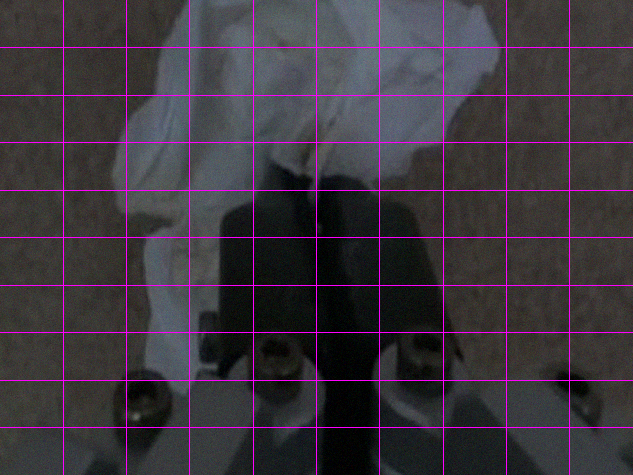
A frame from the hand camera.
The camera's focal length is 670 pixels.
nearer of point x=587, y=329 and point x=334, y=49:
Point x=334, y=49
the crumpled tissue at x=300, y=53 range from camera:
4.8 in
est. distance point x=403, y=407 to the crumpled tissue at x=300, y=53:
2.2 in
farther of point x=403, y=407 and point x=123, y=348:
Point x=123, y=348
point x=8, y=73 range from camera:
5.2 in
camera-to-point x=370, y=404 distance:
3.7 in
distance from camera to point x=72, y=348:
5.4 in
